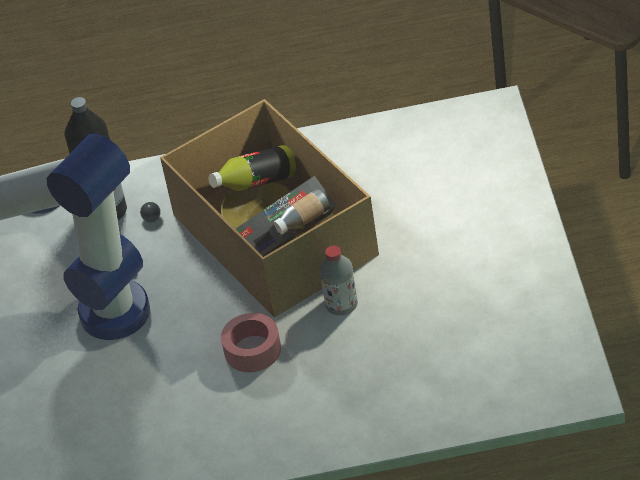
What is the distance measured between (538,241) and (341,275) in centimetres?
43.3

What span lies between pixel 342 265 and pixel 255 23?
2.020 meters

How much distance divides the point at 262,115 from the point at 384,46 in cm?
151.3

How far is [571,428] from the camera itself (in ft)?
14.541

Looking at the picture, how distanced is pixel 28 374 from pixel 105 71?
1.912m

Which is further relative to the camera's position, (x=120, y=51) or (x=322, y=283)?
(x=120, y=51)

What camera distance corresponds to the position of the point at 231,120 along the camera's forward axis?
4.867m

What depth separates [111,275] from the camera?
15.115 ft

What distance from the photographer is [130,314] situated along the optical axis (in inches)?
185.16

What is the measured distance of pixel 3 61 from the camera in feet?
21.387

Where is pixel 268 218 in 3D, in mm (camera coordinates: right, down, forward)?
(-103, -43, 4720)

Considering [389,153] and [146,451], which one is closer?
[146,451]

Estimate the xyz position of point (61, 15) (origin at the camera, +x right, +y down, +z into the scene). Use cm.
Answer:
(-72.8, -63.2, 662.7)

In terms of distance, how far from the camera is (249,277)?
4705 mm

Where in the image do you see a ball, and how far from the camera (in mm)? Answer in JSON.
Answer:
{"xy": [150, 212], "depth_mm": 4896}

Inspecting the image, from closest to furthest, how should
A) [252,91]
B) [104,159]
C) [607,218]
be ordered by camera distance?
[104,159] → [607,218] → [252,91]

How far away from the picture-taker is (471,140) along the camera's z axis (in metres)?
4.983

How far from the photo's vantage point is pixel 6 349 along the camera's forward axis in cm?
472.5
